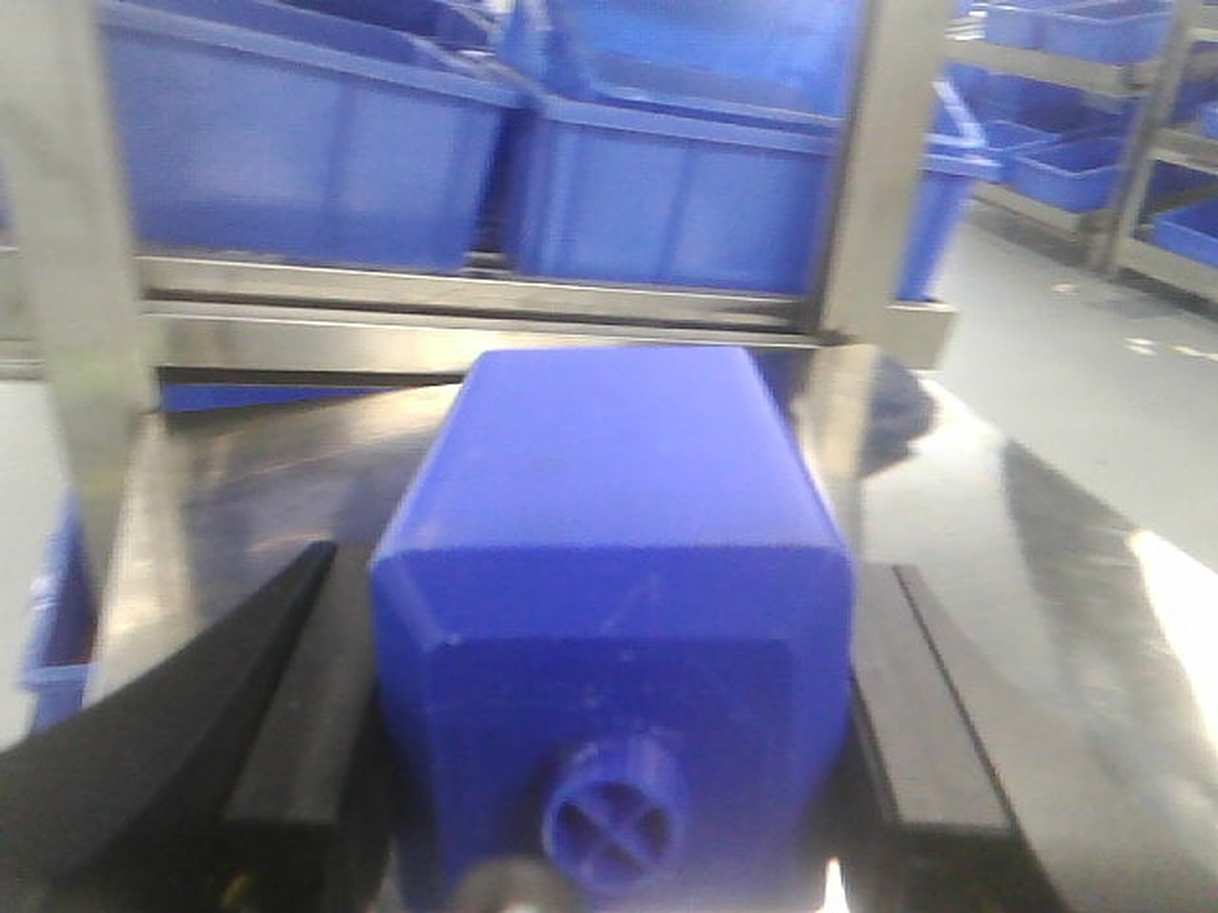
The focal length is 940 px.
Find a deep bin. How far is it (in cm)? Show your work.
Pixel: (615, 590)
Edges: (377, 628), (847, 628)
Apparent size = 847 - 377 = 470 px
True size ~ 4.2 cm
Depth = focal length * true size / apparent size = 940 * 4.2 / 470 = 8.4 cm
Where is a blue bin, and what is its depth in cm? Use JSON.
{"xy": [297, 134], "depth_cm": 72.7}
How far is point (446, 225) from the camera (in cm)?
81.1
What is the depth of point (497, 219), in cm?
86.4
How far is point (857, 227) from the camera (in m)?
0.803
